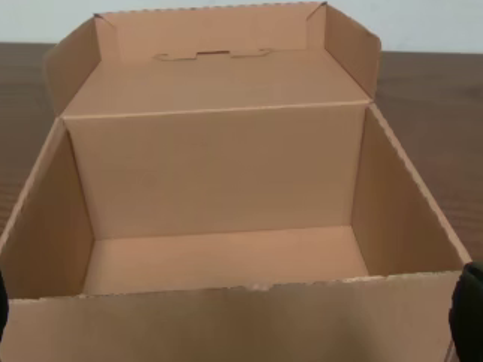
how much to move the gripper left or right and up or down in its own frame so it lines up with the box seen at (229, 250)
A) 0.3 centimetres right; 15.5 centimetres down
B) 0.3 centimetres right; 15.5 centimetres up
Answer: A)
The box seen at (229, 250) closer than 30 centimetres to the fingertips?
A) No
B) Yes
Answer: B)
